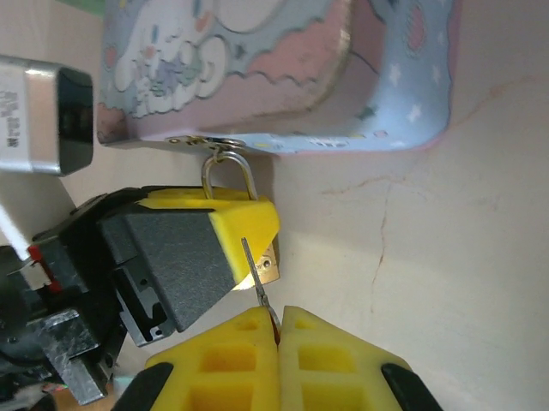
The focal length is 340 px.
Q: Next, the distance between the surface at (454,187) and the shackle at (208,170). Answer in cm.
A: It's about 10.5 cm.
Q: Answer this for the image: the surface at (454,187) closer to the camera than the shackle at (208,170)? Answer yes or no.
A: Yes
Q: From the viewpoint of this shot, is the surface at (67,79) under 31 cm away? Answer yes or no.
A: Yes
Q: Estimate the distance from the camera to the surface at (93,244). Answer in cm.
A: About 13.6 cm from the camera.
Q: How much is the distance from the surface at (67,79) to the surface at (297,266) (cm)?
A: Just about 13.3 cm.
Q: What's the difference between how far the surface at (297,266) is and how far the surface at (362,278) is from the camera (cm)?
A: By about 2.8 cm.
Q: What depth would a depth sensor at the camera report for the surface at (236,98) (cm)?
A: Around 10.0 cm.
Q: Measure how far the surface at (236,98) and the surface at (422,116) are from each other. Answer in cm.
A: Estimated: 6.0 cm.
